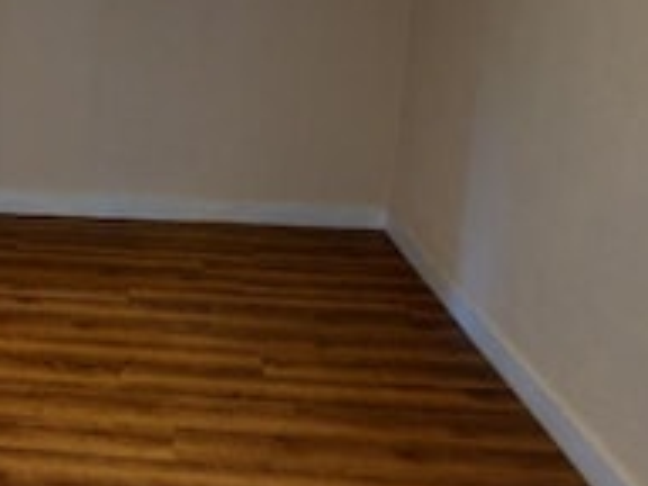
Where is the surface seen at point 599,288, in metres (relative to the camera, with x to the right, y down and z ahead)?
(0.67, 0.10, 2.67)

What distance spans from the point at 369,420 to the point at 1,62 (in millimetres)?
2480

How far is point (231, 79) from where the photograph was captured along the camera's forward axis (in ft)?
13.9

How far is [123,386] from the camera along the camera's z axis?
279cm

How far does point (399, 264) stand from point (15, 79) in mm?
2032

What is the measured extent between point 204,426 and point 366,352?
82 centimetres

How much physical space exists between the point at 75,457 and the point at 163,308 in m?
1.05

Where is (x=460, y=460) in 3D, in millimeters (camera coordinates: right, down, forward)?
(324, 594, 2734)

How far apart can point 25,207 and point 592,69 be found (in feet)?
9.09

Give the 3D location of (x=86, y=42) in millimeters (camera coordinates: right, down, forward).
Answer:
(-1168, -994, 4041)

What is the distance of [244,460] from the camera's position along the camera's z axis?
2532 millimetres

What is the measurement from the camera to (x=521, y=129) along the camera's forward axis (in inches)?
122

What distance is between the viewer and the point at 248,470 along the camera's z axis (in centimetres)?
249

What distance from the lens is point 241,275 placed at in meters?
3.82

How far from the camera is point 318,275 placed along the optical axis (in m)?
3.94

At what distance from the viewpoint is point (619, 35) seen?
2.51m

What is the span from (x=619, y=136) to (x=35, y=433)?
178 cm

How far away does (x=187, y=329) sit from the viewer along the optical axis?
3246 millimetres
